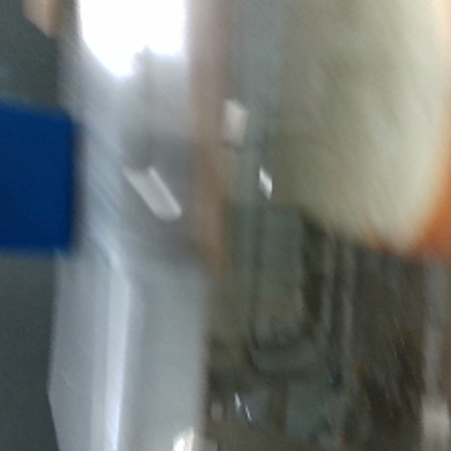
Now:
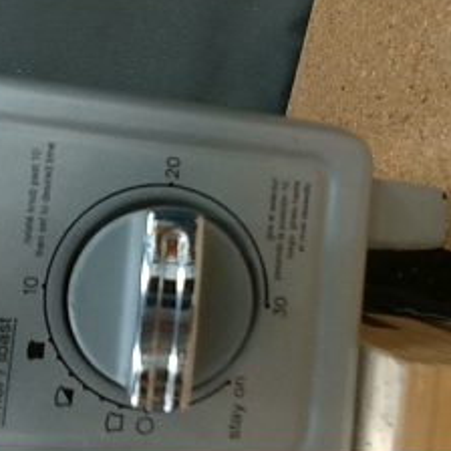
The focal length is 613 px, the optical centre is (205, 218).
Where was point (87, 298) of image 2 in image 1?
out of view
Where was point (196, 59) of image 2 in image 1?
out of view
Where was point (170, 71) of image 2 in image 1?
out of view
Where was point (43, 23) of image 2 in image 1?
out of view
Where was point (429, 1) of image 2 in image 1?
out of view
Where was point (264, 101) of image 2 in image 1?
out of view
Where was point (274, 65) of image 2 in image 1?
out of view
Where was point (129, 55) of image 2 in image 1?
out of view
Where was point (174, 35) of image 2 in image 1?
out of view
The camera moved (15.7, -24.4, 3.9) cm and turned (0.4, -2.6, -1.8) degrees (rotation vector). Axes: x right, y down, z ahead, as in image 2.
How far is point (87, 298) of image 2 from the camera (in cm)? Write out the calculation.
In image 1: out of view, so can't triangulate
Estimated depth ≈ 11.5 cm
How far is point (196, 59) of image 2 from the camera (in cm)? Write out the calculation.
In image 1: out of view, so can't triangulate
Estimated depth ≈ 39.3 cm
